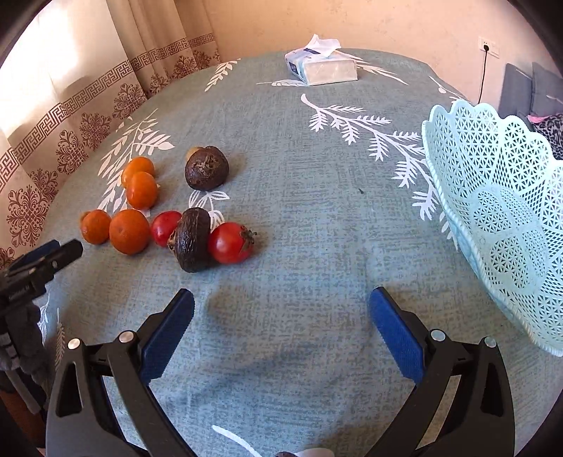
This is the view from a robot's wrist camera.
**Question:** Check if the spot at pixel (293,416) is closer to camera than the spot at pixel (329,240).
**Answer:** Yes

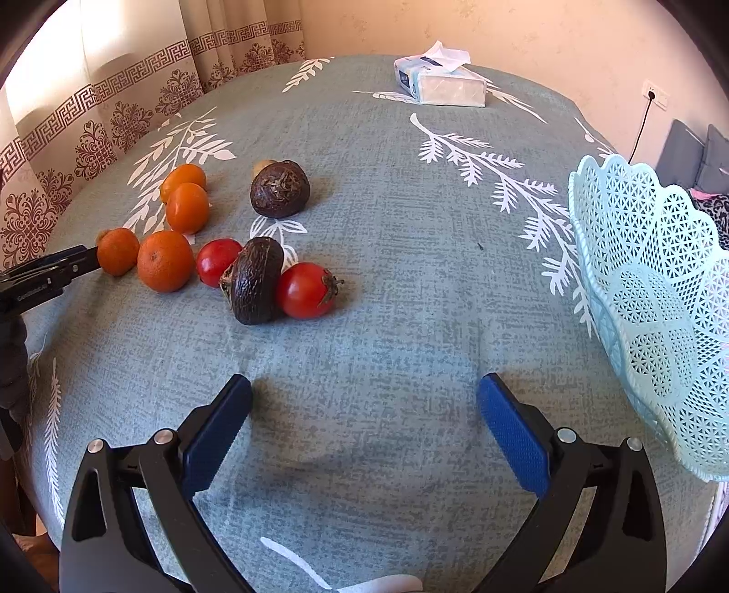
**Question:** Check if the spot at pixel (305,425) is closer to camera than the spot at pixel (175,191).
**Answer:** Yes

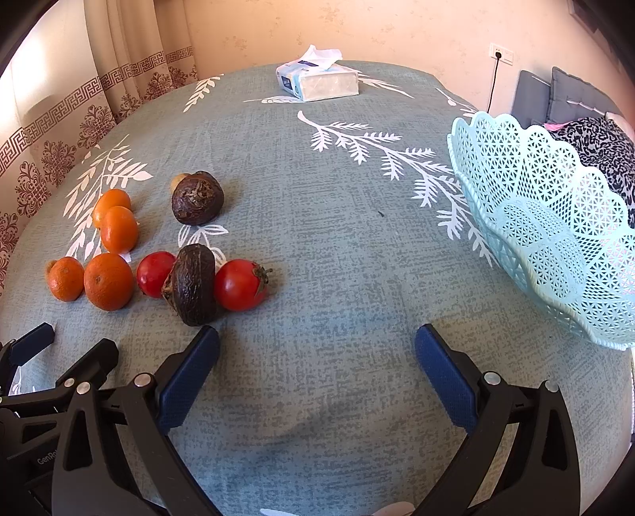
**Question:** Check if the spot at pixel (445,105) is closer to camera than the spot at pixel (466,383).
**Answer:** No

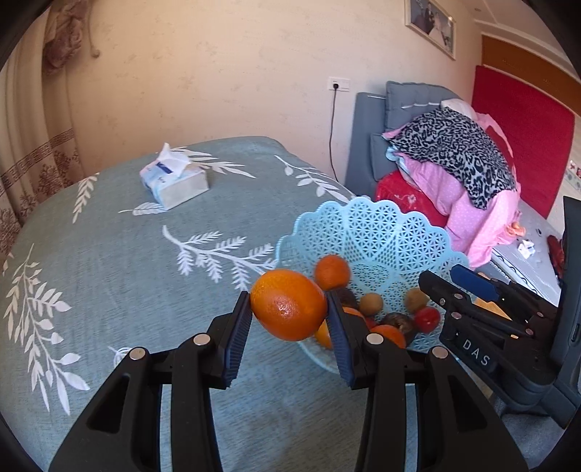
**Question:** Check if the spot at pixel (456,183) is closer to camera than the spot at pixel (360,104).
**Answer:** Yes

